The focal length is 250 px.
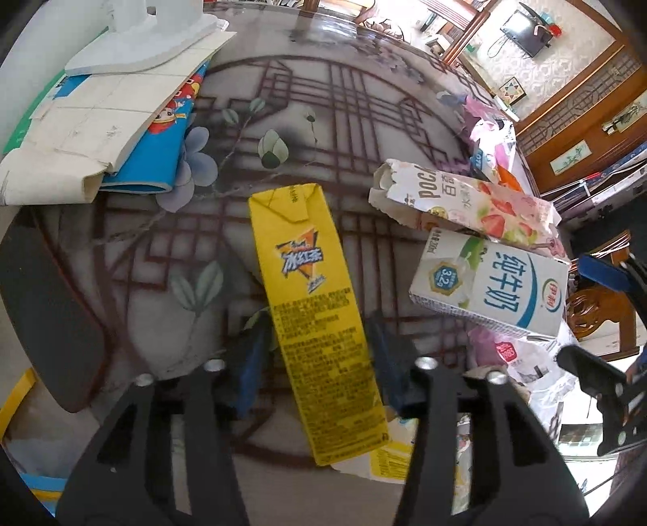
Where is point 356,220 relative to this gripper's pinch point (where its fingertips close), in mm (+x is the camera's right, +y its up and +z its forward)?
(27, 60, 58)

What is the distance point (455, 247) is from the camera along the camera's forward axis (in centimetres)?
14.8

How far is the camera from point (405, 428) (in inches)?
4.58

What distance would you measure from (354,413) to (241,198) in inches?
5.82

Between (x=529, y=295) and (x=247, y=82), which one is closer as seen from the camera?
(x=529, y=295)

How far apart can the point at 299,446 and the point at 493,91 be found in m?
3.044

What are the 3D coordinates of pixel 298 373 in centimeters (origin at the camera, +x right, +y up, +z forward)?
(-0.9, -4.7, 9.1)

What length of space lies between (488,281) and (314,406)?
122 mm

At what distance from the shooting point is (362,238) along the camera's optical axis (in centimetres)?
18.5

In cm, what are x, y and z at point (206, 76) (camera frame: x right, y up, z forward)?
(-12.0, 18.5, 19.1)

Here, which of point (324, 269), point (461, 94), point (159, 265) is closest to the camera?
point (324, 269)

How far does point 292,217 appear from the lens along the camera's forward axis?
0.110 metres

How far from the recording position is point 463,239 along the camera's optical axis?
0.480 feet

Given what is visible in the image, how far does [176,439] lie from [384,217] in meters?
0.225

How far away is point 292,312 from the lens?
0.098 m

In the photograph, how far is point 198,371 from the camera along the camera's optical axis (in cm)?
6.9

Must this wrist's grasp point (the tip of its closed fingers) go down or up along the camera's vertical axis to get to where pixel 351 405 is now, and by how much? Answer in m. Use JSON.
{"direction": "down", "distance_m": 0.028}

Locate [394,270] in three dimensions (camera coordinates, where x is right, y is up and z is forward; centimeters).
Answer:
(5.6, -1.3, 18.5)

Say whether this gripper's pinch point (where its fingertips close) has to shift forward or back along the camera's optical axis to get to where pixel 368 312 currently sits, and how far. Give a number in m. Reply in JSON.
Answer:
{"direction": "forward", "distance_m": 0.038}

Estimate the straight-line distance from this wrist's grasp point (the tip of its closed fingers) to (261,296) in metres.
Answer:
0.043

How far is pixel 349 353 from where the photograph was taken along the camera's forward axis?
0.312ft

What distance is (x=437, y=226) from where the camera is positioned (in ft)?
0.523

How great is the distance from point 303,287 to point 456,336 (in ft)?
0.535

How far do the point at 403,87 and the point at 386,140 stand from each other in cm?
14.6

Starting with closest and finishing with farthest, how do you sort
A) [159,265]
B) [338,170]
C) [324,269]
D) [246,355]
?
[246,355], [324,269], [159,265], [338,170]

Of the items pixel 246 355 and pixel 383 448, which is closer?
pixel 246 355

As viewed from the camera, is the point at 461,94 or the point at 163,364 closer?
the point at 163,364
